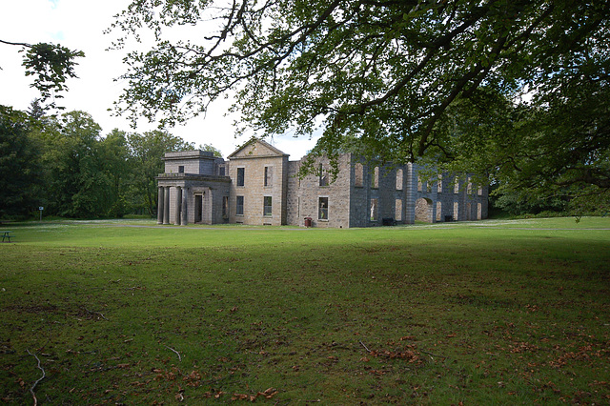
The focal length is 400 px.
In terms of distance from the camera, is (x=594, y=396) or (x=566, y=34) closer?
(x=594, y=396)

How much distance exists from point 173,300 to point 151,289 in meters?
0.94

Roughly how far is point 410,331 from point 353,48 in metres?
8.80

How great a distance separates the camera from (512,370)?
436 cm

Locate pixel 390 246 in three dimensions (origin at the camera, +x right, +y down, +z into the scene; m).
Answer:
(3.34, 1.70, 15.53)

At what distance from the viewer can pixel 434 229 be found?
90.9ft

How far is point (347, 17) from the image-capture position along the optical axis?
1041 centimetres

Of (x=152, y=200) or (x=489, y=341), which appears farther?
(x=152, y=200)

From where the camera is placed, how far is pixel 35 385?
382cm

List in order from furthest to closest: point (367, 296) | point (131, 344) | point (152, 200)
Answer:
point (152, 200) > point (367, 296) > point (131, 344)

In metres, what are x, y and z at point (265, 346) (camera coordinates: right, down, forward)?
(-0.49, 1.80, 4.96)

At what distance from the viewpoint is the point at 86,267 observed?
29.8ft

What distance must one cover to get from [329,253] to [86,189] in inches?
1987

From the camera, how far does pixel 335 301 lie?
6.96 m

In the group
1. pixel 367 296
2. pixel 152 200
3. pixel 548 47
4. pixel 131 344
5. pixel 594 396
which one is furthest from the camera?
pixel 152 200

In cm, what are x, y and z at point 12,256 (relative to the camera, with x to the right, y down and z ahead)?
(-775, 143, 1053)

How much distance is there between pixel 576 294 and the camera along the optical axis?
770 centimetres

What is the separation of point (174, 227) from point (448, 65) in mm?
28538

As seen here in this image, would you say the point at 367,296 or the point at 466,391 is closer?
the point at 466,391

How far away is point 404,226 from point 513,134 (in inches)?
957

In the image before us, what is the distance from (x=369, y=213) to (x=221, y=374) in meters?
34.3

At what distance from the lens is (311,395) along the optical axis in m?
3.80

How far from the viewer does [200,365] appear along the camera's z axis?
14.5 ft
